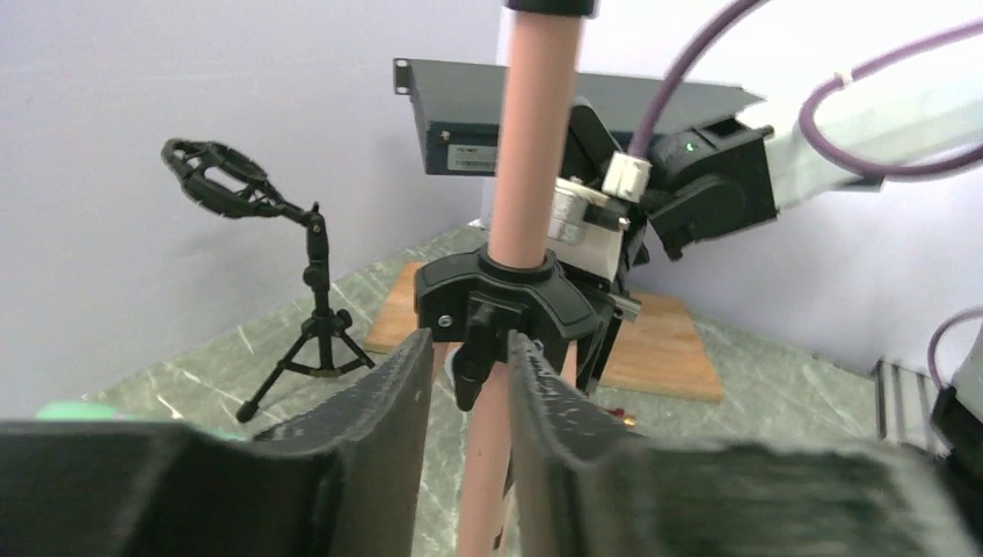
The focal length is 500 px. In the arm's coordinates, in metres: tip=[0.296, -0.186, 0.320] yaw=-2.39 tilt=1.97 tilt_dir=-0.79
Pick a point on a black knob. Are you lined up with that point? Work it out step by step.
Black knob: pixel (470, 360)
Where the gripper would land, going straight down: below the image
Offset right in the image: about 0.001 m
Offset up in the image: about -0.001 m
Image right, in the arm's axes = (cos(yaw), sin(yaw)) = (cos(-2.39), sin(-2.39)) = (-0.731, -0.683)
Image up, in the arm's axes = (-sin(yaw), cos(yaw)) = (0.683, -0.731)
Move = offset right * image right + offset up * image up = 0.001 * (-0.731, -0.683) + (-0.001) * (0.683, -0.731) = (-0.001, 0.000) m
Target = tip + move = (0.296, -0.186) + (-0.001, 0.000) = (0.295, -0.186) m
Length of the move = sqrt((-0.001)^2 + 0.000^2) = 0.001 m
Lined up (within 0.02 m)? 0.001 < 0.02, so yes
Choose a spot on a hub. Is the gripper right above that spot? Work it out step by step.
Hub: pixel (510, 290)
Where the gripper would land, going straight down: below the image
Offset right in the image: about 0.012 m
Offset up in the image: about 0.013 m
Image right, in the arm's axes = (cos(yaw), sin(yaw)) = (cos(-2.39), sin(-2.39)) = (-0.731, -0.683)
Image up, in the arm's axes = (-sin(yaw), cos(yaw)) = (0.683, -0.731)
Move = offset right * image right + offset up * image up = 0.012 * (-0.731, -0.683) + 0.013 * (0.683, -0.731) = (0.000, -0.018) m
Target = tip + move = (0.296, -0.186) + (0.000, -0.018) = (0.296, -0.204) m
Length of the move = sqrt(0.000^2 + (-0.018)^2) = 0.018 m
Lined up (within 0.02 m)? 0.018 < 0.02, so yes
